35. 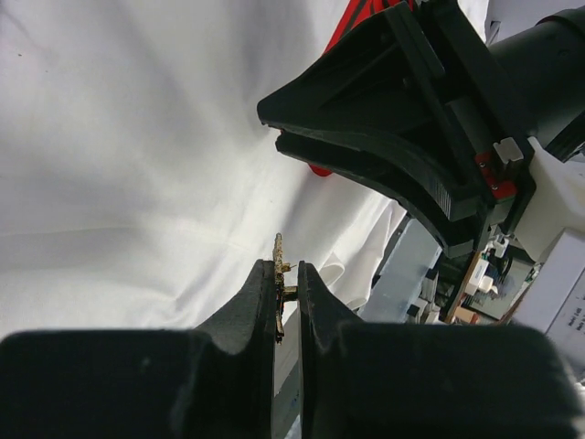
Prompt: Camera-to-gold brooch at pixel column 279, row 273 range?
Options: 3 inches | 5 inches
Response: 5 inches

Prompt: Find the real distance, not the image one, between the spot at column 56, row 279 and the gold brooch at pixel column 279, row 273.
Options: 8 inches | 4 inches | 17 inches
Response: 4 inches

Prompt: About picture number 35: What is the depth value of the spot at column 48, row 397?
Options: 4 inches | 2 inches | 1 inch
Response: 1 inch

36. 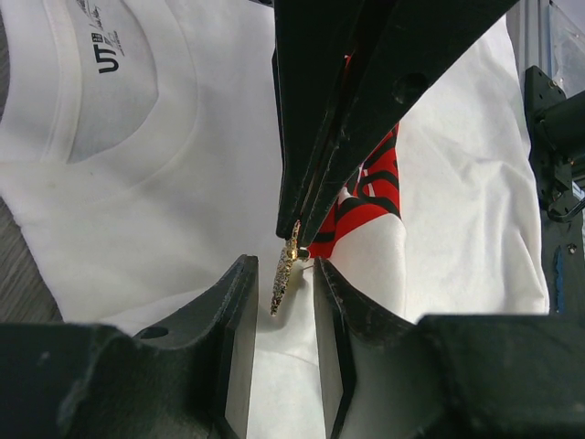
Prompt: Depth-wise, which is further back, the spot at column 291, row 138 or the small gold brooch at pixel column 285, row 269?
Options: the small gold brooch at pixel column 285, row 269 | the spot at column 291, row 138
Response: the small gold brooch at pixel column 285, row 269

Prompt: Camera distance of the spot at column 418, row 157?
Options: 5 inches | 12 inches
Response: 12 inches

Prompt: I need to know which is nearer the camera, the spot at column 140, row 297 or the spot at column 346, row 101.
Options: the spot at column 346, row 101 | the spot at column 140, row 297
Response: the spot at column 346, row 101

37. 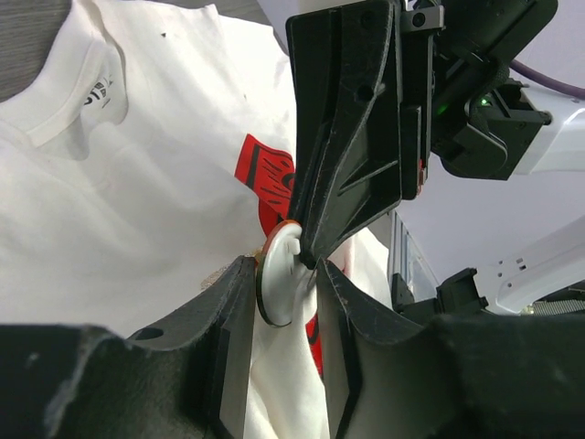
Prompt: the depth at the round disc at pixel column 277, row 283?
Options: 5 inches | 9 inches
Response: 5 inches

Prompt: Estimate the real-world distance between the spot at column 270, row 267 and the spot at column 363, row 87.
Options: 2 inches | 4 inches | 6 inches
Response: 4 inches

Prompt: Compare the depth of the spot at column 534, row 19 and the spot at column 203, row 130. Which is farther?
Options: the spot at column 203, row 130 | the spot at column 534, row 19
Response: the spot at column 203, row 130

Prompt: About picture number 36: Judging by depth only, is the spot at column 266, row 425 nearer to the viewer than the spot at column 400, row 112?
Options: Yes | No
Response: No

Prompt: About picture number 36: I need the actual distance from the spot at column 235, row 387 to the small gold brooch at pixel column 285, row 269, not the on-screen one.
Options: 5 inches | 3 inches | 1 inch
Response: 3 inches

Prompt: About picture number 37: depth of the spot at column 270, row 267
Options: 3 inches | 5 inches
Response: 5 inches

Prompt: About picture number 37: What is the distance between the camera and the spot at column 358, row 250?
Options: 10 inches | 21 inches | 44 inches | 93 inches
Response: 21 inches

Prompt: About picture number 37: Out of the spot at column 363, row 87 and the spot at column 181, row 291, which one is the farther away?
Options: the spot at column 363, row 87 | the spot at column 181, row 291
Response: the spot at column 181, row 291

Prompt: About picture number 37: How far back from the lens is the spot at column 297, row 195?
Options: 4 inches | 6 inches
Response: 6 inches

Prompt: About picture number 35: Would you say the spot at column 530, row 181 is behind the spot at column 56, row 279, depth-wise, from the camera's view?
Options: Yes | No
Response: No

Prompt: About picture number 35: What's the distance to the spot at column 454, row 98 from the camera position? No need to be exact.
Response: 6 inches.

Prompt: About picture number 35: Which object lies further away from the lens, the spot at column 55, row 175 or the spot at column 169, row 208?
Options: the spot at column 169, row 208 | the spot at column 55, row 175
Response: the spot at column 169, row 208

